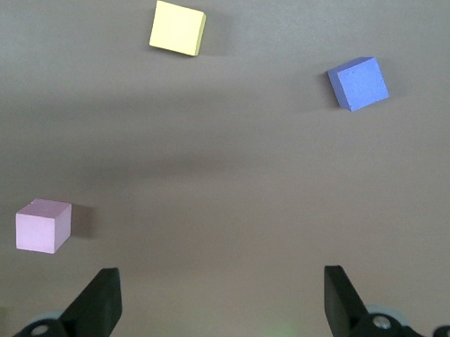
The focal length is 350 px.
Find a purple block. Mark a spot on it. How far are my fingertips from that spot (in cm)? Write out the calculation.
Where the fingertips would meet: at (223, 271), depth ≈ 16.4 cm
Purple block: at (44, 222), depth ≈ 52.9 cm
Ahead = object depth − fingertip depth = 52.9 − 16.4 = 36.5 cm
Right of the fingertips ≈ -30.1 cm
Down from the fingertips ≈ 5.9 cm
Distance = √(ahead² + right² + down²) = √(36.5² + (-30.1)² + 5.9²) = 47.7 cm
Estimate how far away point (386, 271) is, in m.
0.639
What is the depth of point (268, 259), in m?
0.627
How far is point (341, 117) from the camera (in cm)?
56.2
